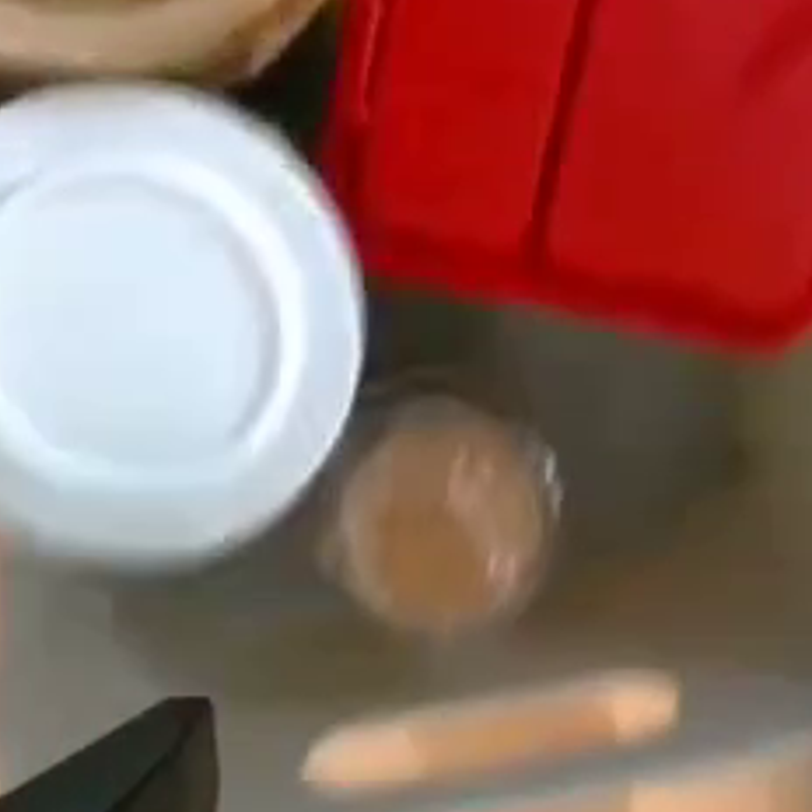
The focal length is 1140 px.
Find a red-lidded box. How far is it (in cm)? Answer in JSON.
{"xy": [614, 96], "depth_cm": 12.9}
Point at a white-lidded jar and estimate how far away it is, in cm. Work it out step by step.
Location: (117, 271)
Endpoints: (120, 85), (120, 568)
Size in the image = 568 - 85 = 483 px
Real size ≈ 4.5 cm
Distance from the camera = focal length × real size / size in the image = 1140 × 4.5 / 483 = 10.6 cm
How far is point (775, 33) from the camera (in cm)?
13.0
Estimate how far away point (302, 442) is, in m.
0.112
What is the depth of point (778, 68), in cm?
13.1
